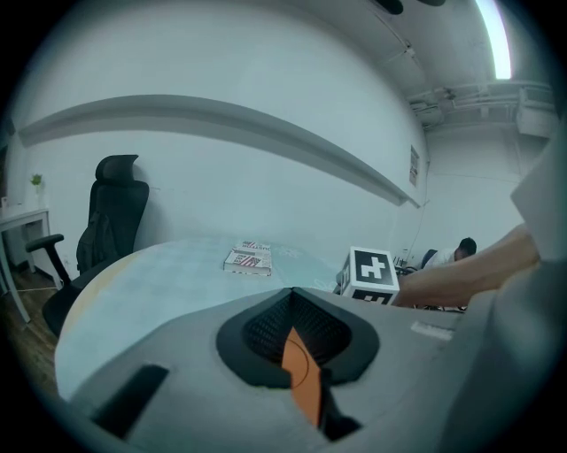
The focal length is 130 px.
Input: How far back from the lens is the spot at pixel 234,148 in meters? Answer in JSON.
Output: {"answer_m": 0.70}
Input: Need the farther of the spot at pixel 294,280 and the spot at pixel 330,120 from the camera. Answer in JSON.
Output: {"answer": "spot at pixel 330,120"}
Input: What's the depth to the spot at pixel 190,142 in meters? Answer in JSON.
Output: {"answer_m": 0.59}
